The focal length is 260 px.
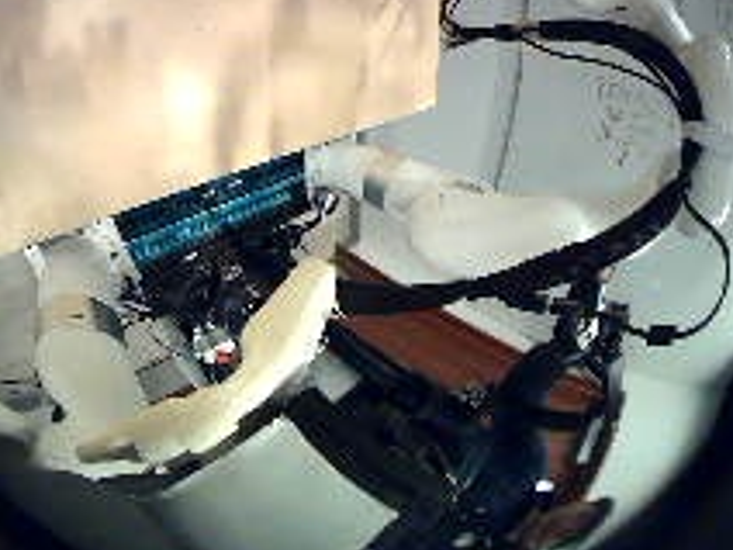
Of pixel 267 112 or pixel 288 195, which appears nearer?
pixel 267 112

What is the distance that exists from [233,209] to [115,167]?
204 mm

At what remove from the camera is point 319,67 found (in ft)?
0.936

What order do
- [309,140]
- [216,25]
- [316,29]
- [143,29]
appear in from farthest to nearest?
[309,140] > [316,29] > [216,25] > [143,29]

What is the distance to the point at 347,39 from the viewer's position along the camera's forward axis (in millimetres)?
285

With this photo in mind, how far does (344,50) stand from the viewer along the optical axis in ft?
0.966

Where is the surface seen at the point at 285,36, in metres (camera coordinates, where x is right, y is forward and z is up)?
(-0.099, 0.217, 0.283)

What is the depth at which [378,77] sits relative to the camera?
1.279ft

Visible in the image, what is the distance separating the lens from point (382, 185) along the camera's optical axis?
378mm

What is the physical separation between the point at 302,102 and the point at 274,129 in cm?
6.0

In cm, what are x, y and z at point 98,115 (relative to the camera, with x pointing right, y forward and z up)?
(-25.4, 13.5, 11.3)

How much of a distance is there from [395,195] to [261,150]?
202mm

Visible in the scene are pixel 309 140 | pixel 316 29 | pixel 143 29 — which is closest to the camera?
pixel 143 29

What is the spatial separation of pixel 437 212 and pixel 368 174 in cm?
13.3

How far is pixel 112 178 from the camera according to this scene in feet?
0.606

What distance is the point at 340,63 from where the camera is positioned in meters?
0.307

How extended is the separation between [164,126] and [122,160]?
0.194 ft

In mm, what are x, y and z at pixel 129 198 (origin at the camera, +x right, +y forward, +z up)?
(-256, 213, 53)

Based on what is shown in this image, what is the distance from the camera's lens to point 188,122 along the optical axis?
0.209 metres

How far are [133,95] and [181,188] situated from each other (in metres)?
0.122

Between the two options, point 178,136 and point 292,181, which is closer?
point 178,136

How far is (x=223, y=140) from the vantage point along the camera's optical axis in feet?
0.834
